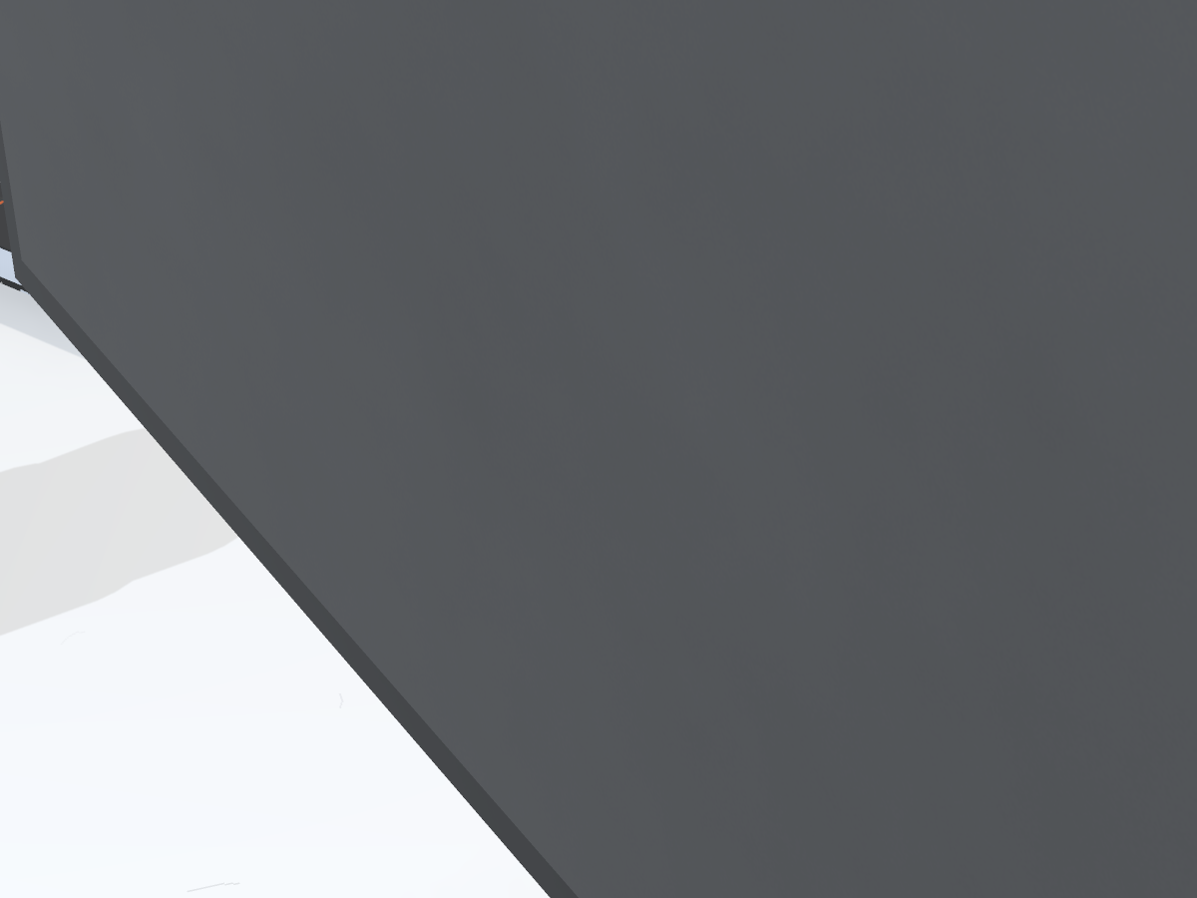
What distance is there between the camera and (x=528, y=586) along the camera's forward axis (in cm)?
52.4

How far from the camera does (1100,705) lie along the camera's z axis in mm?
372

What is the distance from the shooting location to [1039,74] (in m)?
0.337

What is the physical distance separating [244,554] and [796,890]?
1.318 feet

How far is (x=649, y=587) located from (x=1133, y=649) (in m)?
0.133

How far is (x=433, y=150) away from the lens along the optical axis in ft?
1.618

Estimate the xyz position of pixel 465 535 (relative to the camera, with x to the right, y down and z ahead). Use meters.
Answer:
(-0.027, 0.017, 0.542)

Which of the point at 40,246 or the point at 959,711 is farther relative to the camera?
the point at 40,246

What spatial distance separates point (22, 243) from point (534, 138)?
312 mm

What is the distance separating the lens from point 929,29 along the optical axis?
1.158 feet

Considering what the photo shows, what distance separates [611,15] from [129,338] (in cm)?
29.0

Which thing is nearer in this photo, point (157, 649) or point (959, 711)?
point (959, 711)

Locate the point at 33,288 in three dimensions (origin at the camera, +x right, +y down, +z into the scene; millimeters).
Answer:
(-154, -44, 742)

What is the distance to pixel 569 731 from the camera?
0.531 meters

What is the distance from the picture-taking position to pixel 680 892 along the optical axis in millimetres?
512

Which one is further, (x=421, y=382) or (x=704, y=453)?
(x=421, y=382)

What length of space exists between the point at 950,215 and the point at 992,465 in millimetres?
36

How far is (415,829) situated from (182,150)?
0.750 feet

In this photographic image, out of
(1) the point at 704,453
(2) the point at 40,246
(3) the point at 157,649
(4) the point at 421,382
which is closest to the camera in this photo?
(1) the point at 704,453

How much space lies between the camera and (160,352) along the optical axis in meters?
0.666

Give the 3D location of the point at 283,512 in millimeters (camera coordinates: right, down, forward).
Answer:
(-73, 15, 629)

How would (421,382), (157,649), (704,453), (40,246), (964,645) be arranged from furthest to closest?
(157,649) > (40,246) > (421,382) > (704,453) > (964,645)

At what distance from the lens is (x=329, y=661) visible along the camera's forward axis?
0.804 metres
